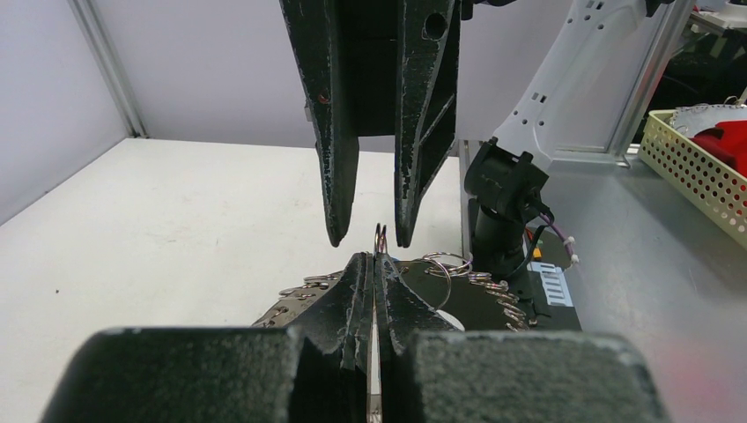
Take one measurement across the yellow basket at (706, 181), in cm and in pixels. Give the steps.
True size ≈ 7.1 cm
Edges: (684, 195), (716, 159)
Apparent size = √((716 - 684)² + (195 - 159)²) = 48 px
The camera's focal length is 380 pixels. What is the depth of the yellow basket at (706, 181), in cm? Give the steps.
Distance = focal length · true size / apparent size = 380 · 7.1 / 48 = 56.2 cm
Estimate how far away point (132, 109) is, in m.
0.815
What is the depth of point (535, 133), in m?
0.419
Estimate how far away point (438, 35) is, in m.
0.144
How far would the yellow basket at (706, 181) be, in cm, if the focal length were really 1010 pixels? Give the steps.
Distance = focal length · true size / apparent size = 1010 · 7.1 / 48 = 149.4 cm
